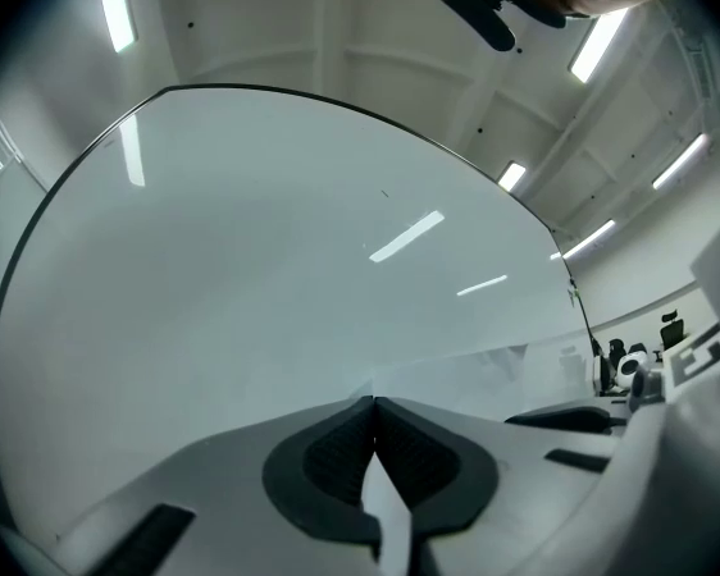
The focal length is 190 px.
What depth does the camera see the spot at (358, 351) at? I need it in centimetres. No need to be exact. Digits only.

12

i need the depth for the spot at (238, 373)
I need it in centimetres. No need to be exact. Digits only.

9

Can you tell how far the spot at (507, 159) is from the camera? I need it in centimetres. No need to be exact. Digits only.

210

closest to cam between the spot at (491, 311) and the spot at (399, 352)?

spot at (399, 352)

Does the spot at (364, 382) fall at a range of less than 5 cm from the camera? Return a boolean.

false

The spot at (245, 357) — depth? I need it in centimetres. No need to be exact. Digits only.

10

